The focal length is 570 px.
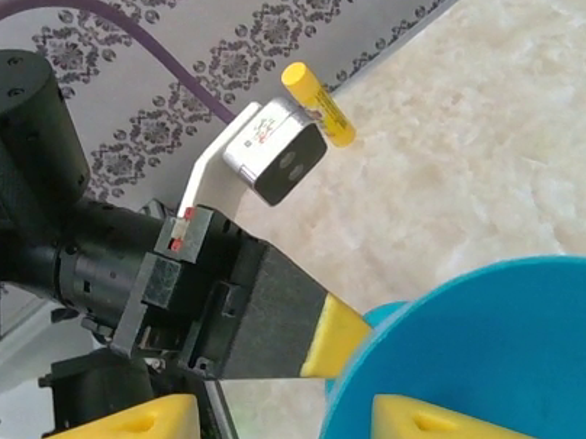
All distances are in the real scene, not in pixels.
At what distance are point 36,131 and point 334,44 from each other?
0.495m

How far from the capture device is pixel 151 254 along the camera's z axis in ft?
0.743

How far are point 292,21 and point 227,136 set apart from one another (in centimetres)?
41.4

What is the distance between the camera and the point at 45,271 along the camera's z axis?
0.873 feet

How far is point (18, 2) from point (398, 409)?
9.03 inches

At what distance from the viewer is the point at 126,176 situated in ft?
2.219

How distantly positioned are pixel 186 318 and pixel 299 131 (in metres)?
0.094

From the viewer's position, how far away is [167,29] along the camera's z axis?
1.899 ft

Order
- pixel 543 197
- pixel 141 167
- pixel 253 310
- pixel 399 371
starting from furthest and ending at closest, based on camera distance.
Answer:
pixel 141 167
pixel 543 197
pixel 253 310
pixel 399 371

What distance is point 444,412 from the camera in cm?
8.4

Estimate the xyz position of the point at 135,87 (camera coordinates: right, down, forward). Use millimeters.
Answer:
(-169, -142, 607)

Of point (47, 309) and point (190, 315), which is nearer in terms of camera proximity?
point (190, 315)

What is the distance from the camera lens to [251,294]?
0.237 meters

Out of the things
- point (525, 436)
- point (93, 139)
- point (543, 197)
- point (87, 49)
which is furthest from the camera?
point (93, 139)

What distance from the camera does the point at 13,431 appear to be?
0.372 m

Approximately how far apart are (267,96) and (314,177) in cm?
14.9

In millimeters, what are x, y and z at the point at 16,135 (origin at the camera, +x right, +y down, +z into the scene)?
(-109, -33, 220)

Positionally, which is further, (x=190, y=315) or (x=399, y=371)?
(x=190, y=315)

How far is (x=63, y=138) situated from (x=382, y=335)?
16.9 centimetres

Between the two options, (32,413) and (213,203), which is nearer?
(213,203)

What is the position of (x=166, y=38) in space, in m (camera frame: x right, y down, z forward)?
(-0.132, -0.188, 0.584)

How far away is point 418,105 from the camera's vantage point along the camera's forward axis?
561 mm

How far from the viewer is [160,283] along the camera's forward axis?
223 mm
